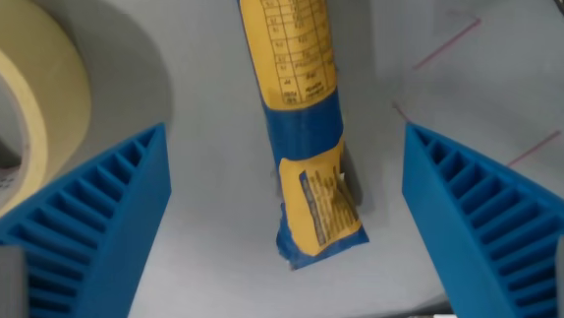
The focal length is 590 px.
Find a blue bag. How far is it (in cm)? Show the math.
Position in the image: (295, 80)
Endpoints: (259, 87), (336, 74)
Span in the image = √((336 − 259)² + (87 − 74)²) = 78 px
Real span ≈ 3.1 cm
Depth = focal length × real span ÷ span in the image = 590 × 3.1 ÷ 78 = 23.4 cm
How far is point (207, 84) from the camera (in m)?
0.266
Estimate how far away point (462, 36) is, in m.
0.254
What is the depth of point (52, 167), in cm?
24.3
